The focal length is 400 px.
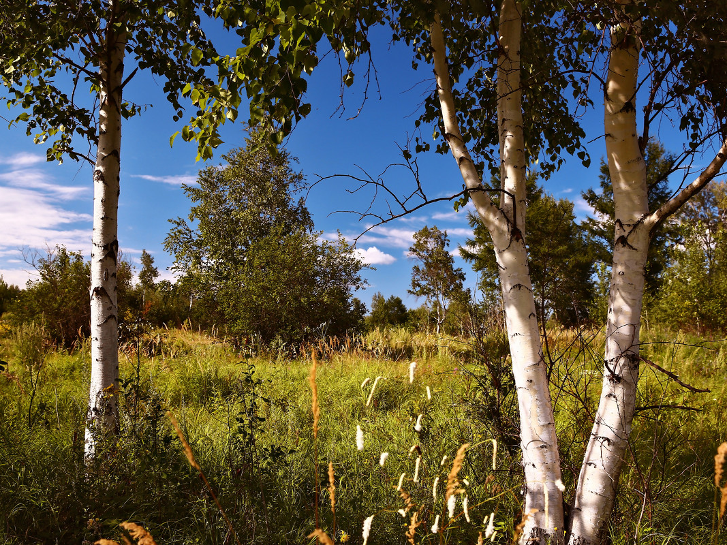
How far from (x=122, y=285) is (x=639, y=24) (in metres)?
11.2

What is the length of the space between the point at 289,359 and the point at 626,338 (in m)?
7.84

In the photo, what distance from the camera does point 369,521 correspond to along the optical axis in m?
1.20

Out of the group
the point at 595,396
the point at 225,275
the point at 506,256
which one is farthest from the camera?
the point at 225,275

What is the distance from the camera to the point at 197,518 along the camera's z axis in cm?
244

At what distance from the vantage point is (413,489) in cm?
269

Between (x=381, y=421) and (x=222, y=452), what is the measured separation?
61.9 inches

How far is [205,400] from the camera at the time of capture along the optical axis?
18.7ft

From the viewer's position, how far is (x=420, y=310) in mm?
21181

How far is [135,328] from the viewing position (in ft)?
27.0

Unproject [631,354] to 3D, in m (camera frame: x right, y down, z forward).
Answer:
(1.41, 0.43, 2.06)

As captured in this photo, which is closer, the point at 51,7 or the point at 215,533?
the point at 215,533

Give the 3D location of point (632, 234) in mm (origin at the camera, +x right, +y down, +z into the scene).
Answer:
(1466, -205, 2126)

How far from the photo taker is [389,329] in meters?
11.8

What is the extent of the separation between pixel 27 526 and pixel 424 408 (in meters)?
3.29

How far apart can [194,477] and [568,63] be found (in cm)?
486

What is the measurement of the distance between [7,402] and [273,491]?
453cm

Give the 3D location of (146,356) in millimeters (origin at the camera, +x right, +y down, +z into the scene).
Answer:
(-4484, 1750, 8568)

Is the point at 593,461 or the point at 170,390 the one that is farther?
the point at 170,390

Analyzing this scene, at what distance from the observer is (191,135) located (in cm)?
279

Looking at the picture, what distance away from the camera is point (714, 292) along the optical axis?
969 centimetres

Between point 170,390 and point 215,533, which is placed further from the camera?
point 170,390

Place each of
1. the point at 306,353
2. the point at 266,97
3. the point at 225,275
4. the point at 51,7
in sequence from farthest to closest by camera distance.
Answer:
the point at 225,275, the point at 306,353, the point at 51,7, the point at 266,97
